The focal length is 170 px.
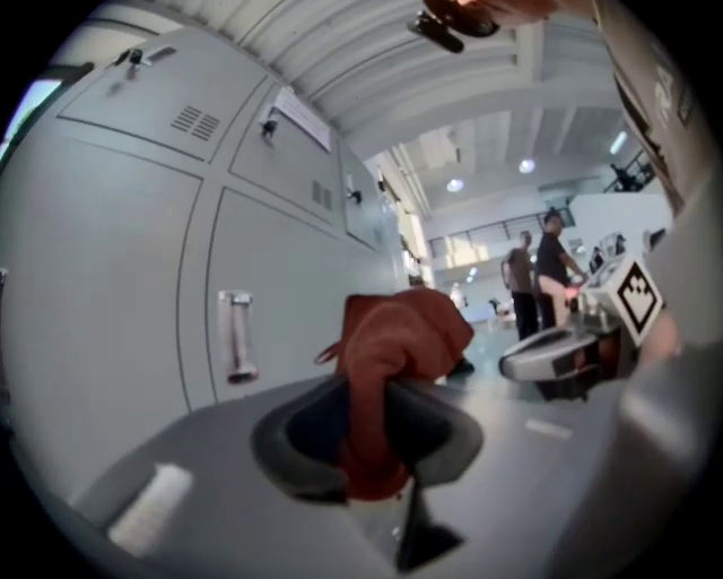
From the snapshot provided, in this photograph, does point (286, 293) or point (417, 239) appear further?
point (417, 239)

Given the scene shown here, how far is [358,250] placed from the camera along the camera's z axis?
47.0 cm

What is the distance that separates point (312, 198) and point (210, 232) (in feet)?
0.76

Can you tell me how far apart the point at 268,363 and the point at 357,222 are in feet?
1.43

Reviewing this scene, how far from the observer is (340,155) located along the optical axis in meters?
0.48

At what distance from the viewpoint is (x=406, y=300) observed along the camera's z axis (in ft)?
0.38

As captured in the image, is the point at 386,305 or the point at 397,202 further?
the point at 397,202

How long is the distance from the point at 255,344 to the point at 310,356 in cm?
9.4

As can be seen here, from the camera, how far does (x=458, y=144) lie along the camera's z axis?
3262mm

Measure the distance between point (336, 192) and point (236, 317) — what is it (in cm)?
39.4

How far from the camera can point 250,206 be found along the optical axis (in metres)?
0.21

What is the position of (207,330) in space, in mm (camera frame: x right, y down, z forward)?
(-168, 44, 144)

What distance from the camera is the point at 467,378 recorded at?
1731 millimetres

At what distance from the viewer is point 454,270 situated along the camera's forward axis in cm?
581.7

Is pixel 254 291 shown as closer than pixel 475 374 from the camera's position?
Yes

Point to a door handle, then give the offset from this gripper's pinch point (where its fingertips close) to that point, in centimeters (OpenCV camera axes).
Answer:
[235,335], offset (-15.8, 0.0, 6.1)

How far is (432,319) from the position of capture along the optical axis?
11.1cm

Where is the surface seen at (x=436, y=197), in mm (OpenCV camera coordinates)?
(2695, -3393, 5496)
